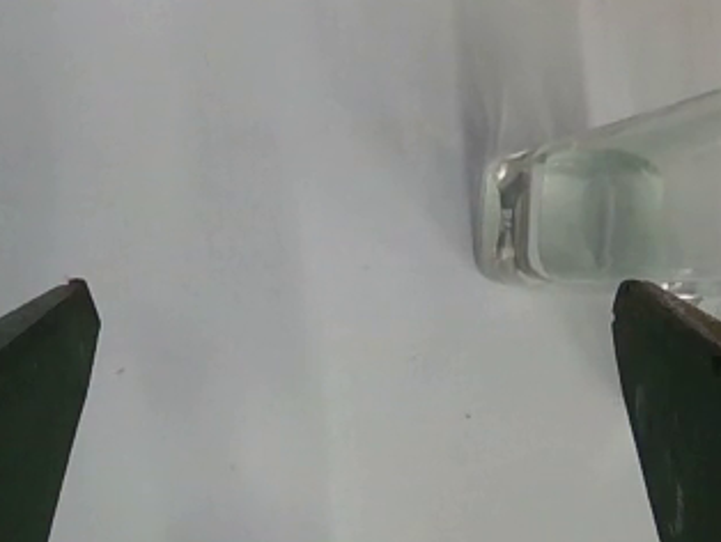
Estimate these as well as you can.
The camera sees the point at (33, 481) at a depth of 126 millimetres.
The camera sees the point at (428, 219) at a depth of 369 millimetres.
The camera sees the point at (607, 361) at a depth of 391 millimetres.
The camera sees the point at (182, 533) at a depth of 337 millimetres.
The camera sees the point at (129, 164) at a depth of 334 millimetres.
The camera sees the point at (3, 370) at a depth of 115 millimetres.
